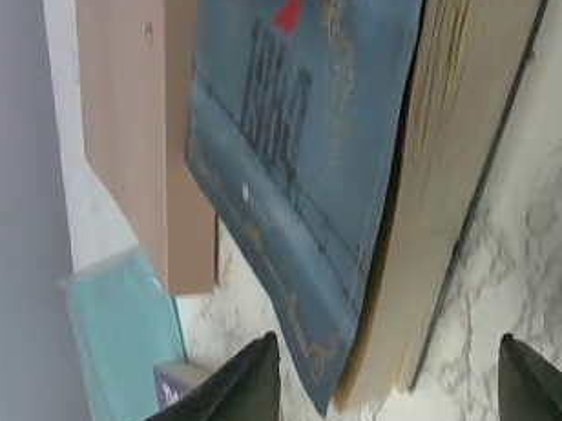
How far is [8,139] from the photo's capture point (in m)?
0.65

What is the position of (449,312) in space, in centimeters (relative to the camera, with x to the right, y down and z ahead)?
(4.4, 2.7, 18.3)

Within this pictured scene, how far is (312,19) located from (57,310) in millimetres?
562

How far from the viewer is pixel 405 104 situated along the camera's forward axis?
15.0cm

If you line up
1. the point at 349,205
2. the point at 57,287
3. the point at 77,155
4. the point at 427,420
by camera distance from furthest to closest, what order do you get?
the point at 57,287
the point at 77,155
the point at 427,420
the point at 349,205

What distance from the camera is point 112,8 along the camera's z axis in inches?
15.06

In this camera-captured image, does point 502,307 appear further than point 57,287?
No

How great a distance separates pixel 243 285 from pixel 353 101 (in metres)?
0.15

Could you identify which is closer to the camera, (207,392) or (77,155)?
(207,392)

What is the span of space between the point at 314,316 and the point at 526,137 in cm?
7.9

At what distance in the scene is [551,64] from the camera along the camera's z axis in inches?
5.65

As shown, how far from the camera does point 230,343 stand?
0.33 meters

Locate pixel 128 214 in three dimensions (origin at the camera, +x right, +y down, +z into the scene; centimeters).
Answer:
(-8.1, 0.3, 40.5)

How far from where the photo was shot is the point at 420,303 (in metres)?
0.18

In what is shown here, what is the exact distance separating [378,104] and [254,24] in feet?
0.25

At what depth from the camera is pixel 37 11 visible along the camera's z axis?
2.097ft

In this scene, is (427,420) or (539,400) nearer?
(539,400)

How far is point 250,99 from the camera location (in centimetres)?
22.9

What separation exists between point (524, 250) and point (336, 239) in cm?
4.9

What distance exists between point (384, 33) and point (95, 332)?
0.47 metres

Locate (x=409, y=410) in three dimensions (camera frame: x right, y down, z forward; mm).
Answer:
(38, 59, 205)

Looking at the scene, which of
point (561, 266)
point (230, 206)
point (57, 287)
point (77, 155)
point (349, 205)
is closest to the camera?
point (561, 266)

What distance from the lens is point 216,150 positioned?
0.26 metres
